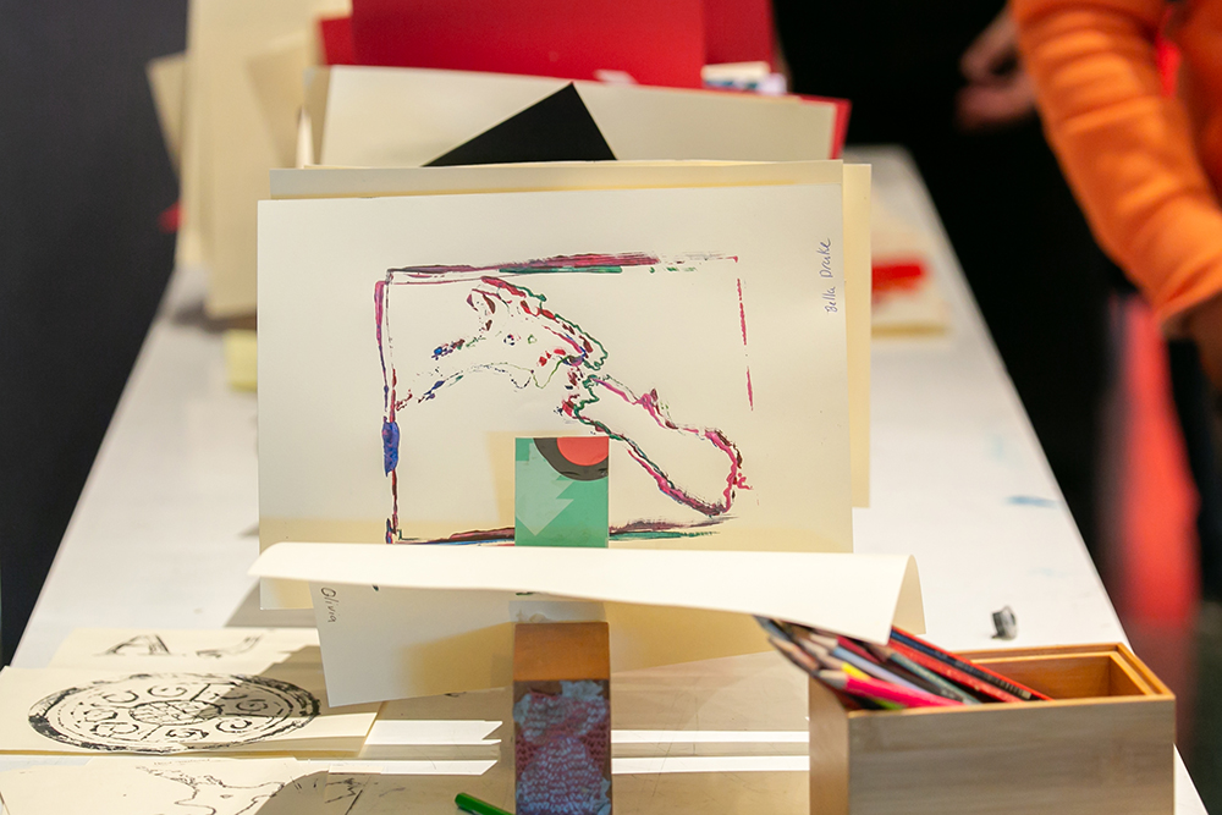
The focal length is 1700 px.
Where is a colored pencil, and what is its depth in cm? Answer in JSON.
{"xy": [967, 666], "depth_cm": 73.7}
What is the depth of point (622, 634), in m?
0.831
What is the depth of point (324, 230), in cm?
82.7
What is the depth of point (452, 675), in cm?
82.2
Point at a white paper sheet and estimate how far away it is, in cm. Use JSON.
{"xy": [640, 607], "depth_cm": 83.3}
